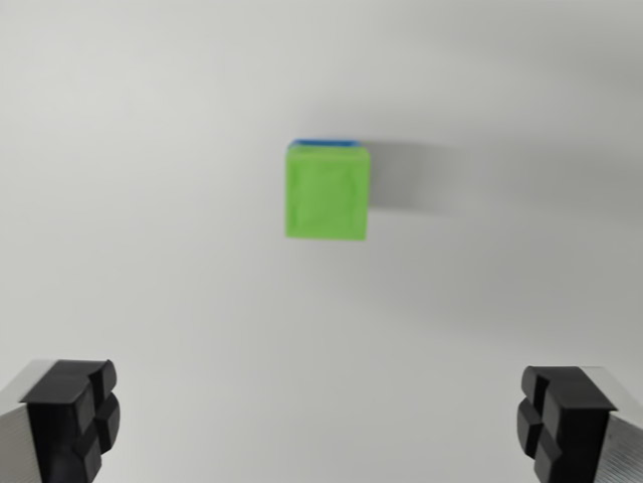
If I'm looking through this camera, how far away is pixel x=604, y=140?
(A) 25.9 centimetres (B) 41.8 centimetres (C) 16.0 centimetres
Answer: B
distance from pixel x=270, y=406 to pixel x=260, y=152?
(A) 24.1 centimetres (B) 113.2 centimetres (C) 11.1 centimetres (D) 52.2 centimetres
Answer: A
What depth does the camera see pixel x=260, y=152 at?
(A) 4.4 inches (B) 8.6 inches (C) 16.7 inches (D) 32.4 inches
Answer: C
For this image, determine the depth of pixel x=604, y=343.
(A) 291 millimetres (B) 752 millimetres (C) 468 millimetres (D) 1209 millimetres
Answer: C
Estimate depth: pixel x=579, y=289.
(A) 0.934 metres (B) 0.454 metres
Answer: B
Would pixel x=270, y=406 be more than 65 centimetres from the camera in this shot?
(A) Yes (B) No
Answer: B
